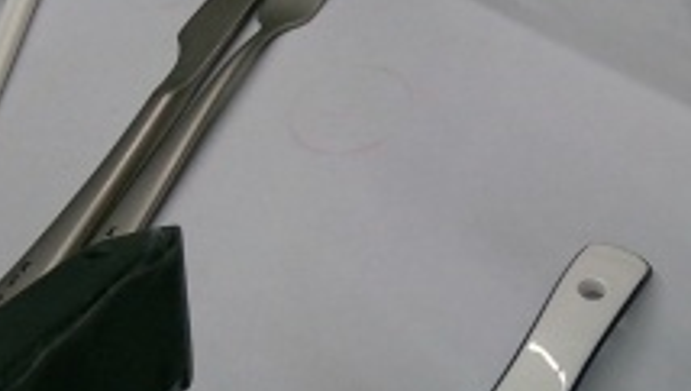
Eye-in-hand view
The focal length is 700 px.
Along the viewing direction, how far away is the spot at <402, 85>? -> around 22.3cm
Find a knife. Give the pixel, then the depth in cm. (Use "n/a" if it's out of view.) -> <146, 143>, 22.9cm
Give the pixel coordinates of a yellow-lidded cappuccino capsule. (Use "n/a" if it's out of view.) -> n/a
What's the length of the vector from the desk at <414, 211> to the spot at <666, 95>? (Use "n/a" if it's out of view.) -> around 8.2cm
